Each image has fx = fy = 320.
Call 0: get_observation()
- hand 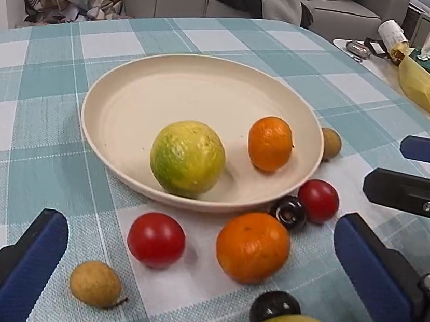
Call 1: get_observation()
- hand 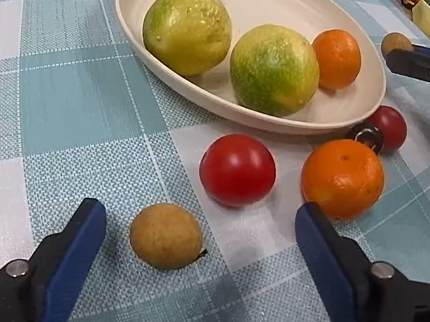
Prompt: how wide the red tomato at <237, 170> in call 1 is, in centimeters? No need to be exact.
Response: 3

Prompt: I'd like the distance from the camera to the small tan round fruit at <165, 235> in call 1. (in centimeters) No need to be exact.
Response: 10

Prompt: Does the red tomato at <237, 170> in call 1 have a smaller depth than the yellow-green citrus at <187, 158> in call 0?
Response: yes

